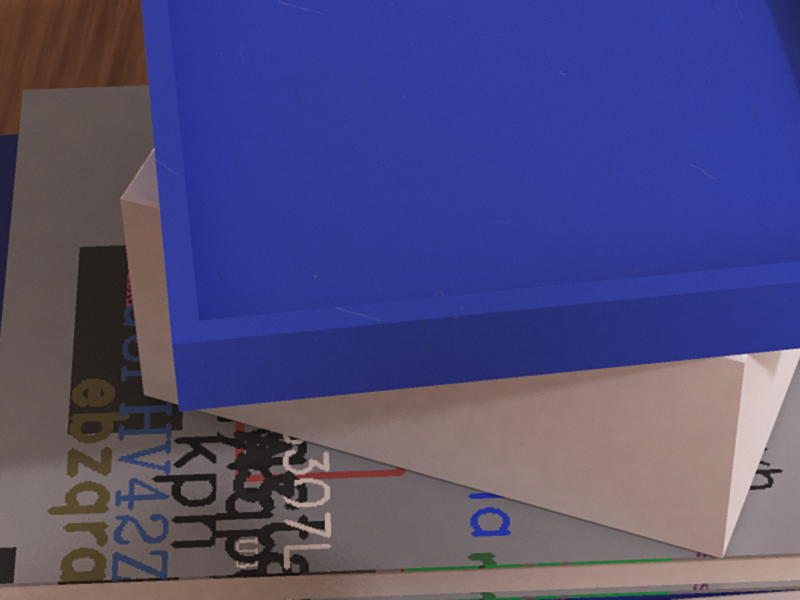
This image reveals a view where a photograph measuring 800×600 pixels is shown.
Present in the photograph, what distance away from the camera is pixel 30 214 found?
0.581 metres

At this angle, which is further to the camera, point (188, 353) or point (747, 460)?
point (747, 460)

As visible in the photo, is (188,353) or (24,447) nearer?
(188,353)

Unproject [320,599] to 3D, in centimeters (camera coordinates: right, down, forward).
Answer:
(-1.5, 5.8, 51.9)

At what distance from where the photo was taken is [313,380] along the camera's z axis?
463 mm

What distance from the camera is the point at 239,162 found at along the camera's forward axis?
504mm

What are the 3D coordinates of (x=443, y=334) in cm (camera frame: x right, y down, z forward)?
(0.7, 0.6, 45.9)

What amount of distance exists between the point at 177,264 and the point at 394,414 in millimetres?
70

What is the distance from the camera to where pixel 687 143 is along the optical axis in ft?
1.661

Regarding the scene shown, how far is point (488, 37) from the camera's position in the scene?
1.735 feet

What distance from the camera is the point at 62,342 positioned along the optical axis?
55.4 cm

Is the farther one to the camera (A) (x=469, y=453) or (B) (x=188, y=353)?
(A) (x=469, y=453)

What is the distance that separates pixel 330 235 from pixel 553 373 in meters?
0.051

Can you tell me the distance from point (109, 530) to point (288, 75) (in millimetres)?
95

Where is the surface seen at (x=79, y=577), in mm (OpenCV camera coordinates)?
(-61, 53, 511)

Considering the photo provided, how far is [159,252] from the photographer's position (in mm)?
510

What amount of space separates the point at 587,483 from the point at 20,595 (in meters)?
0.111

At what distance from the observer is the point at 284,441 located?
1.753 ft

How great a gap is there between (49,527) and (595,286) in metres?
0.126

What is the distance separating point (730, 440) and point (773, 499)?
3.9 cm

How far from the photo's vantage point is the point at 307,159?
1.656 feet
